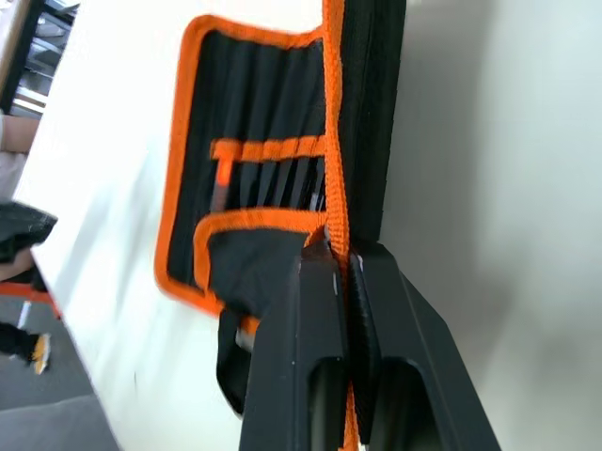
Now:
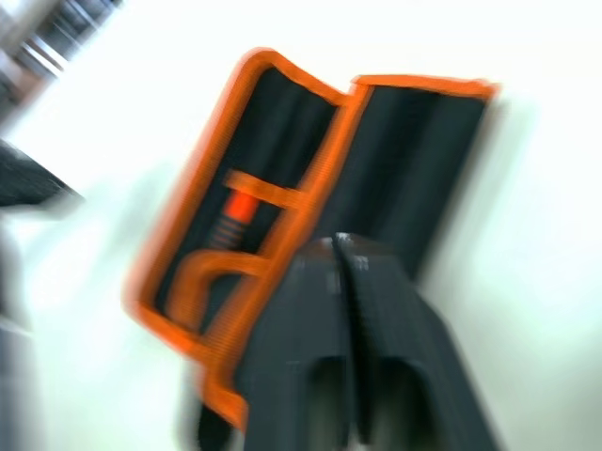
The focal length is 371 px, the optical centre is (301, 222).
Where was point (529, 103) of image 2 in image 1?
out of view
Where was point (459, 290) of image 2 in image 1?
[407, 192]
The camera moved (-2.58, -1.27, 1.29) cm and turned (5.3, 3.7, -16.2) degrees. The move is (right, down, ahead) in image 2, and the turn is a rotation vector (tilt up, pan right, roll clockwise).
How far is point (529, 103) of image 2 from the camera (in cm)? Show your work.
Same point in image 1: out of view, so can't triangulate
Depth ≈ 15.1 cm
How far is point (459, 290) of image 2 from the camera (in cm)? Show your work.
Same point in image 1: (407, 192)
Lens distortion: small
With the camera's turn undone = (407, 192) rotated by (-5.3, -3.7, 16.2) degrees = (381, 253)
Parallax in x = 381 − 459 = -78 px
Pixels from centre = 381 − 301 = 80 px
Depth = (focal length × move right − pixels from centre × move ahead) / parallax = (371 × (-2.58) − 80 × 1.29) / (-78) = (-957.18 − 103.2) / (-78) = -1060.38 / (-78) = 13.6 cm
